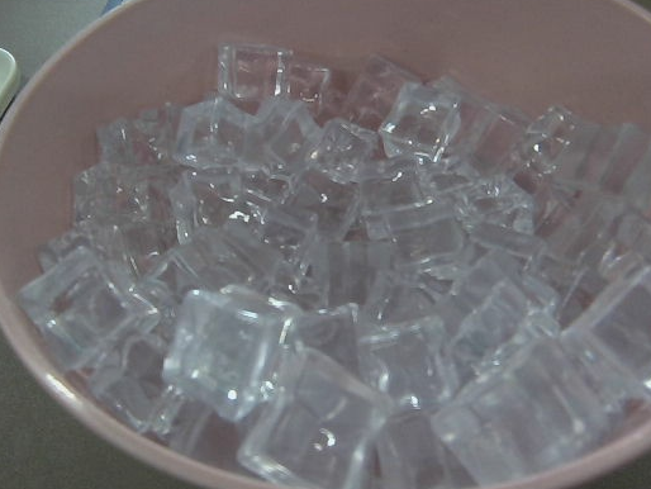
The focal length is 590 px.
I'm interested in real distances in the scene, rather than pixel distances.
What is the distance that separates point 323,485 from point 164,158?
13.1 centimetres

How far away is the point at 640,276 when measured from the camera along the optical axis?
145 millimetres

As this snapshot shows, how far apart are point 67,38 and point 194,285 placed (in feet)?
0.851

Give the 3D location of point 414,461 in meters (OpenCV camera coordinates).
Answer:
(0.019, 0.047, 0.131)

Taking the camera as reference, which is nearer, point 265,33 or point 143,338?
point 143,338

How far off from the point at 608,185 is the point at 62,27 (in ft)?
1.108

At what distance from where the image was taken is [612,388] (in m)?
0.134

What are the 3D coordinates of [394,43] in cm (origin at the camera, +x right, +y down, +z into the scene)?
(2.7, -7.9, 23.0)

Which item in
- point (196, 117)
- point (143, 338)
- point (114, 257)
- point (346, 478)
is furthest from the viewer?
point (196, 117)

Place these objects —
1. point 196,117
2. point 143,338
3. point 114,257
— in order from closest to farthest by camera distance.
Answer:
point 143,338 → point 114,257 → point 196,117

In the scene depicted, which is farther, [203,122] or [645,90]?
[203,122]

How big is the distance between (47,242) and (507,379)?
0.413 feet

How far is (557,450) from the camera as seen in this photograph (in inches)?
4.92

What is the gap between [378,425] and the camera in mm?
131

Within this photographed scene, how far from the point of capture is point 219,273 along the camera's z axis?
19.1cm

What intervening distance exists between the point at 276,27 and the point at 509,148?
0.324 feet

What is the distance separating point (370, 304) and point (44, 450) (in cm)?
12.4

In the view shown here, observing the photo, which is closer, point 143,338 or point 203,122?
point 143,338

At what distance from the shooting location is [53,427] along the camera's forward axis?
20.9cm

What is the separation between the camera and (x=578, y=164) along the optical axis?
200mm

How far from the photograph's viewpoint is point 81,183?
18.5 cm

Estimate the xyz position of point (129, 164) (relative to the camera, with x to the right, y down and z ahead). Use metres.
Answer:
(-0.067, -0.028, 0.198)

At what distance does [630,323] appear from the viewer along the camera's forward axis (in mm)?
142
